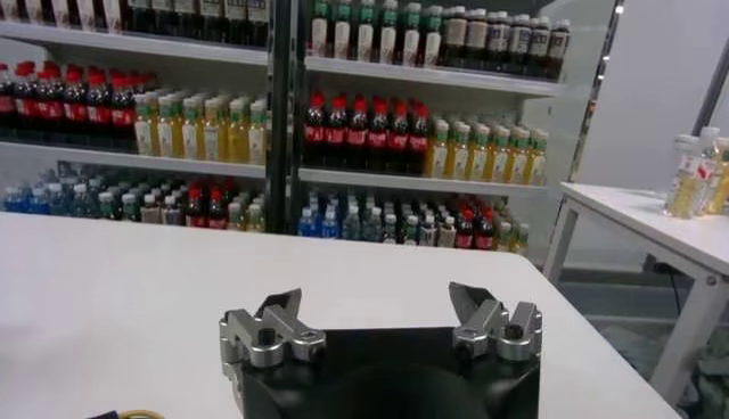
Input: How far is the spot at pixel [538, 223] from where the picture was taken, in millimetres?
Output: Estimated at 1420 mm.
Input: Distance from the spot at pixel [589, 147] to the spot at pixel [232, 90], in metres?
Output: Around 1.746 m, point to point.
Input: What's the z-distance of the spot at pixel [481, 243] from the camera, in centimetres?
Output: 137.8 cm from the camera.
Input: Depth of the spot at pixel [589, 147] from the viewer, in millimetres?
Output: It's 1943 mm away.
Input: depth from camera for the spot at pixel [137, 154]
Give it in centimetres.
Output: About 123.9 cm.
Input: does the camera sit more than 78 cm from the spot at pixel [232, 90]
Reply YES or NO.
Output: YES
